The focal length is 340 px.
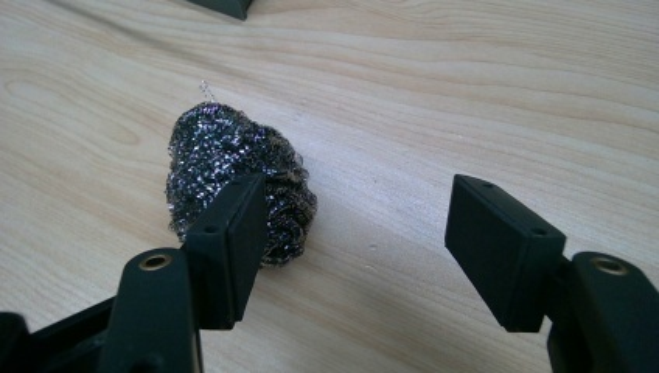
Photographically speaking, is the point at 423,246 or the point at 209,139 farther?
the point at 423,246

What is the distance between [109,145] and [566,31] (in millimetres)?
263

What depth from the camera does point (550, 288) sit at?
7.1 centimetres

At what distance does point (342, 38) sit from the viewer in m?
0.20

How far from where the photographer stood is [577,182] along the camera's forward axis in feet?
0.51

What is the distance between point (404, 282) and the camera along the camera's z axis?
0.14 meters

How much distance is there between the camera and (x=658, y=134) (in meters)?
0.16

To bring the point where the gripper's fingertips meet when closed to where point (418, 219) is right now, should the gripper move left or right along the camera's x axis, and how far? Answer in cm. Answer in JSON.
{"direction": "right", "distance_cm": 3.1}

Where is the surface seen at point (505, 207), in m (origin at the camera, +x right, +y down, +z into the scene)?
(0.042, 0.005, 0.081)

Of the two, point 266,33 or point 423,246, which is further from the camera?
point 266,33

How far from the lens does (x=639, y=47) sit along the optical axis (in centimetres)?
18.5

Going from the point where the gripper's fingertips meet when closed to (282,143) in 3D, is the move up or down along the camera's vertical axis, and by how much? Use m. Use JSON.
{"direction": "up", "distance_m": 0.022}

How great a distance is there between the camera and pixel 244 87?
0.624ft

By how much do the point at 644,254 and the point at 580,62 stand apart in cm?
10.6

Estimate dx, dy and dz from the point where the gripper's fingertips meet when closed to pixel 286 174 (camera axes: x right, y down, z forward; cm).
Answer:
(-2.4, -1.1, 0.8)

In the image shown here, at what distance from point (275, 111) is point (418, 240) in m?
0.10

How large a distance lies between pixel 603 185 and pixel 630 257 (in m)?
0.03

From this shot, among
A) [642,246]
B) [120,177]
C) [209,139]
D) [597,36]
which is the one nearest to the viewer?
[209,139]

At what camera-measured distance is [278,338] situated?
0.432 ft

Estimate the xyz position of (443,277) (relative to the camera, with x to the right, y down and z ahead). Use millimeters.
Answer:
(47, 38, 138)

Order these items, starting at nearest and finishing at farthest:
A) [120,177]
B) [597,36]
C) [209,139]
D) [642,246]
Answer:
[209,139] < [642,246] < [120,177] < [597,36]

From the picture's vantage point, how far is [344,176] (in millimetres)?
163

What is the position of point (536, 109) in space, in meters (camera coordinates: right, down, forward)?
(0.107, -0.039, 0.173)

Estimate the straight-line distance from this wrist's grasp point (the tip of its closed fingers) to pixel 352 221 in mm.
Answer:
41

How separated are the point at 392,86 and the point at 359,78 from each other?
0.061 ft

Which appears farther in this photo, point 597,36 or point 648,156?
point 597,36

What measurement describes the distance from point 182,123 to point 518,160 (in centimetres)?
15.0
